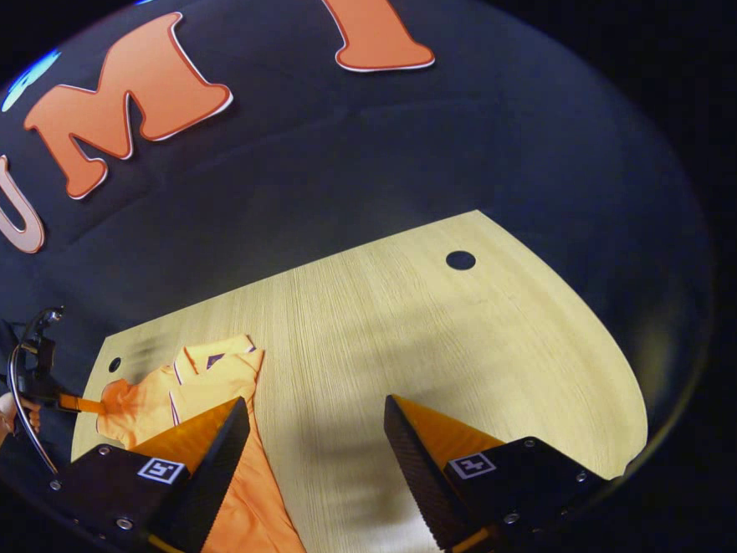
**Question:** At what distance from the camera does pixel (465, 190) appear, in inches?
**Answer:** 20.2 in.

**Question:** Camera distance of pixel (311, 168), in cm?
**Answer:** 39.5 cm.

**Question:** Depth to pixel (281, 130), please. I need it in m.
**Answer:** 0.327 m.

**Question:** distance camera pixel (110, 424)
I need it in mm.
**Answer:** 262 mm.

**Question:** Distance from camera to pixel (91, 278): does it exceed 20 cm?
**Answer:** Yes.

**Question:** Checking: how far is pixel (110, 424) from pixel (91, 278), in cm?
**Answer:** 39.4 cm.

